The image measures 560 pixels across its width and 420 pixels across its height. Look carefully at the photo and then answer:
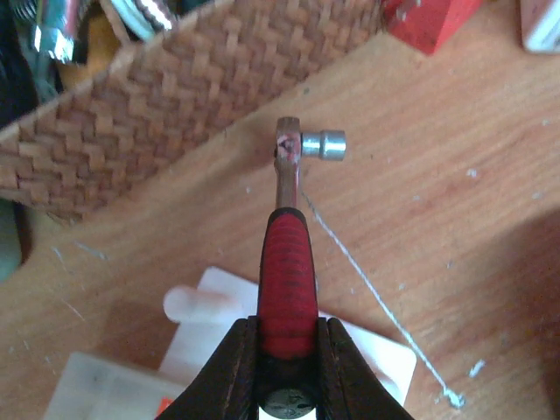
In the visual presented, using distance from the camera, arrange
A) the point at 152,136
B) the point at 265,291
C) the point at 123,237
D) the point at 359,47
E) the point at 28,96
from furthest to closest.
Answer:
the point at 359,47 > the point at 123,237 > the point at 152,136 > the point at 28,96 > the point at 265,291

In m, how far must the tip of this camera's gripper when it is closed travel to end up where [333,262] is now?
0.11

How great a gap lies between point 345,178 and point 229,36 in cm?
10.5

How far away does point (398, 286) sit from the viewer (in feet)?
0.63

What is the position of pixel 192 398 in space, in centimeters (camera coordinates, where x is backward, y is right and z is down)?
(-5.5, -1.5, 3.0)

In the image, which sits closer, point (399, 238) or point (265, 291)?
point (265, 291)

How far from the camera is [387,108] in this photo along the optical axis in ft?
0.75

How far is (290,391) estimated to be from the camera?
78mm

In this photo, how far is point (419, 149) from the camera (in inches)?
8.54

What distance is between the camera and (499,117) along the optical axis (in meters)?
0.22

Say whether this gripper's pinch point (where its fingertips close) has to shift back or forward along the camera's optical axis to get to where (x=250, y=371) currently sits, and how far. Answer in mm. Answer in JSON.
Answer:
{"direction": "back", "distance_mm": 28}

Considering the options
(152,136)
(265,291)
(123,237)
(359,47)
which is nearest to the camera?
(265,291)

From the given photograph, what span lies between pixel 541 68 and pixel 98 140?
0.28m

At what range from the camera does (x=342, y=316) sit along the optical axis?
0.626 ft

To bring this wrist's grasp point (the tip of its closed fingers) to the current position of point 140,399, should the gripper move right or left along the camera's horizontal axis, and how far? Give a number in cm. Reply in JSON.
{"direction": "left", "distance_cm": 6.9}

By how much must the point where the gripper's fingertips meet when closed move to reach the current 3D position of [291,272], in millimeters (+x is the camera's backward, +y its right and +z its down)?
(-3, 1, -17)

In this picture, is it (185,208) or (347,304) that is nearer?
(347,304)

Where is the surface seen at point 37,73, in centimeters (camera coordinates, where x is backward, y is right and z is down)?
(-17.2, -12.7, -7.2)

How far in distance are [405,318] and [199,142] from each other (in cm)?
16.4

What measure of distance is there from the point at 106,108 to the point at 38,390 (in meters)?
0.17

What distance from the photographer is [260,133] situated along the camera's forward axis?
9.29 inches

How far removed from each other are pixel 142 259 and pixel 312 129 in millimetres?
141

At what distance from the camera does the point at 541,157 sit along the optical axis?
0.672ft

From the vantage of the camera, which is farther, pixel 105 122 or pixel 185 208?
pixel 185 208

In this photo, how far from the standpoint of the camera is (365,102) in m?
0.23

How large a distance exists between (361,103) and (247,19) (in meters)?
0.10

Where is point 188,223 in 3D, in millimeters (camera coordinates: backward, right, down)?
(-222, -63, 6)
